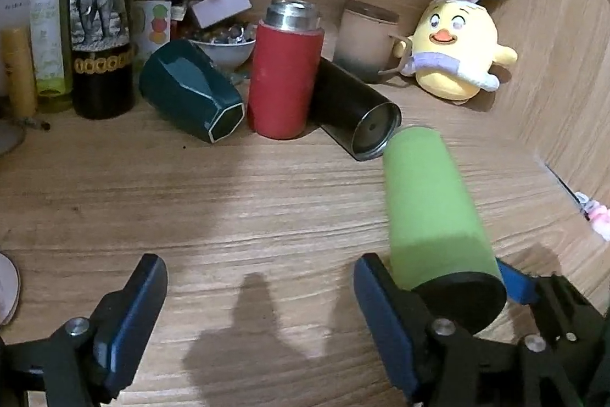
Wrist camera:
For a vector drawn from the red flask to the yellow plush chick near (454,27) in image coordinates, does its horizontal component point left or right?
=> Right
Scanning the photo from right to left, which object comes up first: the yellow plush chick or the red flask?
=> The yellow plush chick
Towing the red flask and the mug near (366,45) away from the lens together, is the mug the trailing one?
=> No
